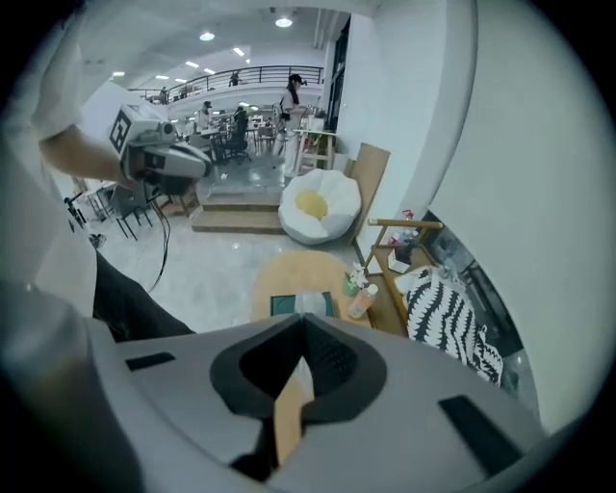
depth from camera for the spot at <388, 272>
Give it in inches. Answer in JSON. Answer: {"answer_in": 20.3}
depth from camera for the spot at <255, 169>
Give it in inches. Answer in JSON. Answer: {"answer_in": 105.4}
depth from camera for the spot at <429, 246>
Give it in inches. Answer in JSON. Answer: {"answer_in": 42.0}
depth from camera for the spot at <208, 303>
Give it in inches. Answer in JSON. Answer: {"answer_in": 40.5}
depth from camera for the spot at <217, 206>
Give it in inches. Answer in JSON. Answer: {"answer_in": 70.2}
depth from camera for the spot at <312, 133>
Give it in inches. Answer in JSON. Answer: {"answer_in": 63.7}
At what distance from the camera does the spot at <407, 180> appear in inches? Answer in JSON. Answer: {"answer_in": 29.6}
